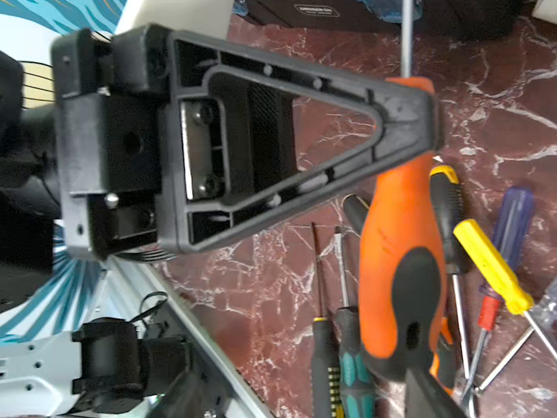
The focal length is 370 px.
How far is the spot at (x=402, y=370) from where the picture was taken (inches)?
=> 5.5 inches.
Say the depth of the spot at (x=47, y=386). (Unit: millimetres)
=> 379 millimetres.
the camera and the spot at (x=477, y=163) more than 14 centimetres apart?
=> Yes.
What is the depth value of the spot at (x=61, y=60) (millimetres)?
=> 108 millimetres.
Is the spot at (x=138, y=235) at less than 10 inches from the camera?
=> Yes.
